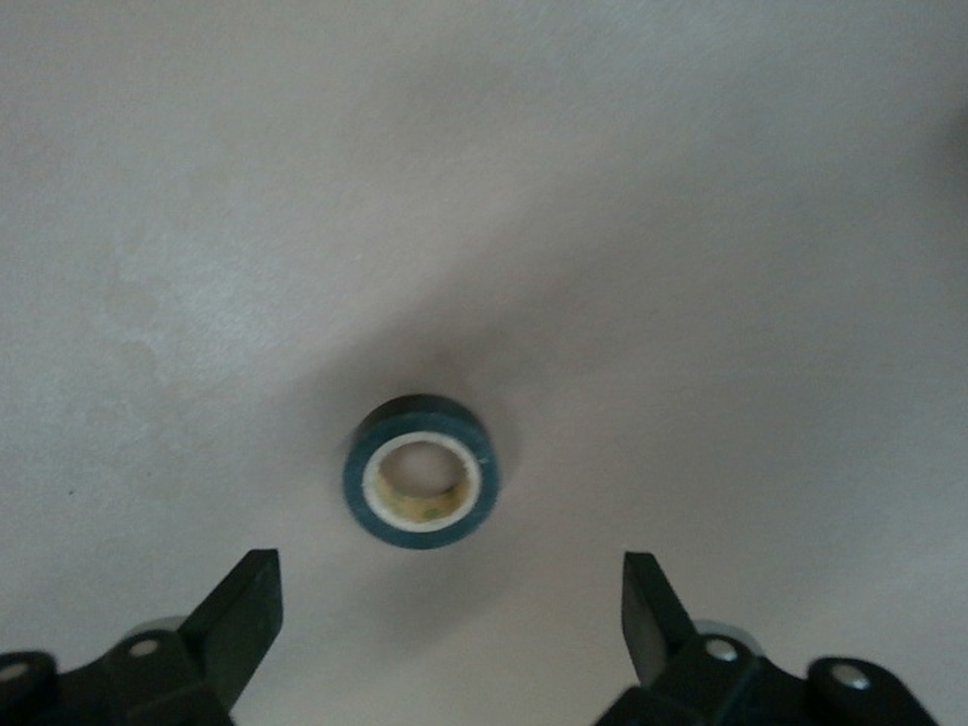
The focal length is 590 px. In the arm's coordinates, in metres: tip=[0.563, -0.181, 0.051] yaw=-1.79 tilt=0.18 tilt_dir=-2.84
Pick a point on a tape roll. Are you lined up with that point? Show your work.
Tape roll: at (421, 492)
Spot straight below the gripper: (448, 520)
Error right in the picture ≈ -0.010 m
Error up in the picture ≈ 0.003 m
Picture right, in the arm's axes = (cos(yaw), sin(yaw)) = (cos(-1.79), sin(-1.79)) = (-0.217, -0.976)
Picture up, in the arm's axes = (-sin(yaw), cos(yaw)) = (0.976, -0.217)
Move = error right · picture right + error up · picture up = -0.010 · (-0.217, -0.976) + 0.003 · (0.976, -0.217) = (0.005, 0.009) m
Target = tip + move = (0.563, -0.181) + (0.005, 0.009) = (0.568, -0.172) m
Length of the move = √(0.005² + 0.009²) = 0.010 m
Lined up (within 0.02 m)? 0.010 < 0.02, so yes
